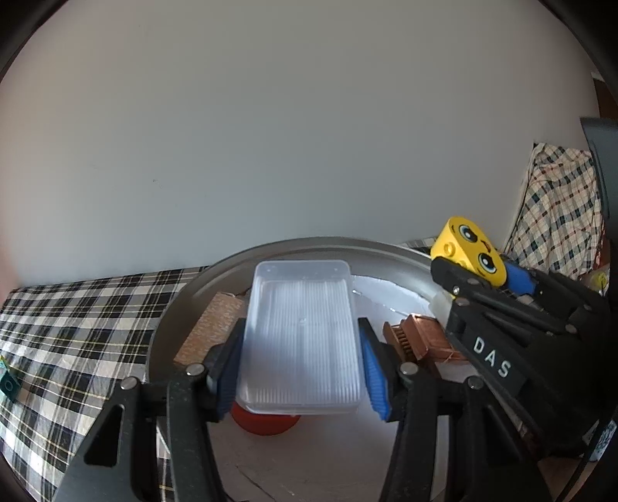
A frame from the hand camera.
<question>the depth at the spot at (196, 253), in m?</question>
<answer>0.327 meters</answer>
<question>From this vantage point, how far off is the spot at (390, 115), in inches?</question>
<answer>11.3 inches</answer>
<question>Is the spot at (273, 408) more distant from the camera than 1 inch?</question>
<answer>Yes</answer>
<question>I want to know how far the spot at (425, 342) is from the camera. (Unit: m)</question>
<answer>0.150 meters</answer>
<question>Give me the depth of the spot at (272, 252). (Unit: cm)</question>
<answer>24.5 centimeters</answer>
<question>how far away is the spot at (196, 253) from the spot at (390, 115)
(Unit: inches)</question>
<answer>14.1 inches</answer>
